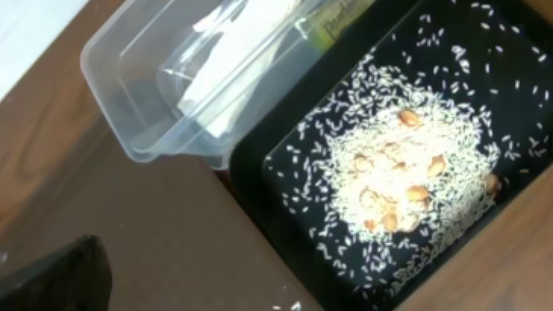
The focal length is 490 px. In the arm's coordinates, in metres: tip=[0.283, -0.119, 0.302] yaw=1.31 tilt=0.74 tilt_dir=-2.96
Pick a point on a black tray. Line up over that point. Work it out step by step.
Black tray: at (540, 62)
Spot straight below the gripper: (495, 234)
Gap right in the image: about 0.043 m
Gap up in the image: about 0.131 m
Image right, in the arm's axes = (cos(yaw), sin(yaw)) = (cos(1.31), sin(1.31)) = (0.258, 0.966)
Image up, in the arm's axes = (-sin(yaw), cos(yaw)) = (-0.966, 0.258)
Move = gap right * image right + gap up * image up = 0.043 * (0.258, 0.966) + 0.131 * (-0.966, 0.258) = (-0.115, 0.075) m
Target = tip + move = (0.283, -0.119) + (-0.115, 0.075) = (0.168, -0.044) m
Distance to move = sqrt((-0.115)^2 + 0.075^2) = 0.137 m
Lined up already (within 0.02 m)? 0.137 >= 0.02, so no
